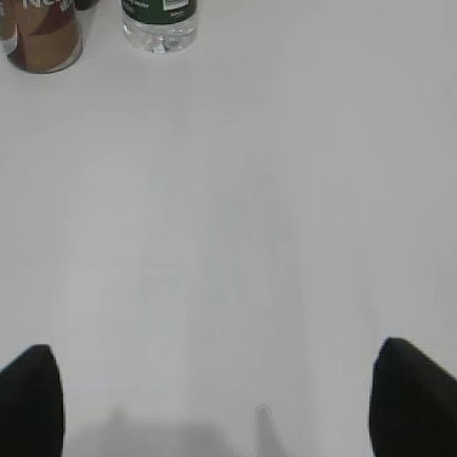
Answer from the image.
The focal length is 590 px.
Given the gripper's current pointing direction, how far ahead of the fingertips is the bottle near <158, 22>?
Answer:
approx. 28.3 centimetres
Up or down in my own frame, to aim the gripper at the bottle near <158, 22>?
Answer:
up
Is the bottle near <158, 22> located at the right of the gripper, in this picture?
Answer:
no
